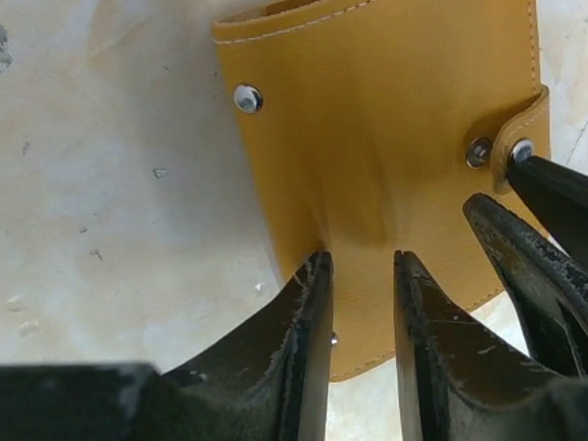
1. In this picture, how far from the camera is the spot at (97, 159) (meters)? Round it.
0.13 m.
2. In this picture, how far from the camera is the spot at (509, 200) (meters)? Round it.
0.16 m.
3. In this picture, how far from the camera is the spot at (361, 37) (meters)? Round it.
0.12 m.
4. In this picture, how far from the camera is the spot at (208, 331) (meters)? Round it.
0.16 m.
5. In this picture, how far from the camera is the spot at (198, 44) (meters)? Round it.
0.13 m.
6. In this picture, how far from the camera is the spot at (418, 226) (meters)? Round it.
0.15 m.
